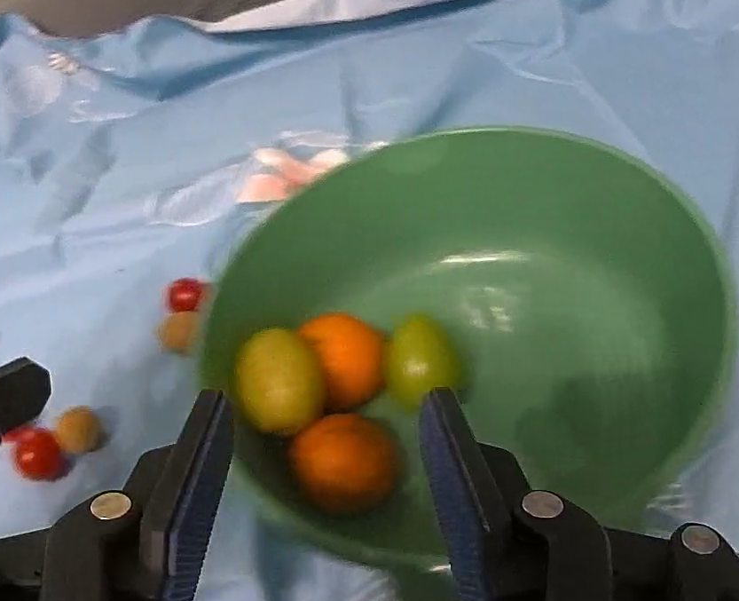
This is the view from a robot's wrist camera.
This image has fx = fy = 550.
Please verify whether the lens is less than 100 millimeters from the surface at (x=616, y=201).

no

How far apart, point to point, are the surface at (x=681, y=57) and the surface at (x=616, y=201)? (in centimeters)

Around 32.3 centimeters, point to point.

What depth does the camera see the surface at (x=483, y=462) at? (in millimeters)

Somewhere near 94 millimeters.

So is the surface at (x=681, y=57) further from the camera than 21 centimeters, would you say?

yes

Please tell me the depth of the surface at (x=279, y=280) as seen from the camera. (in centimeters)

The surface at (x=279, y=280) sits about 25.1 centimeters away.

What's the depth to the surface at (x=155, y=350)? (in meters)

That's 0.311 meters.

